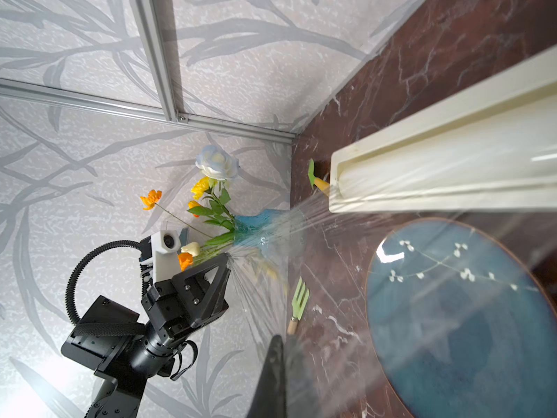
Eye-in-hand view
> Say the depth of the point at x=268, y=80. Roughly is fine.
0.57 m
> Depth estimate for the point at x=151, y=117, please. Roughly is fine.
0.71 m
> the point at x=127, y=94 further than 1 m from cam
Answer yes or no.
No
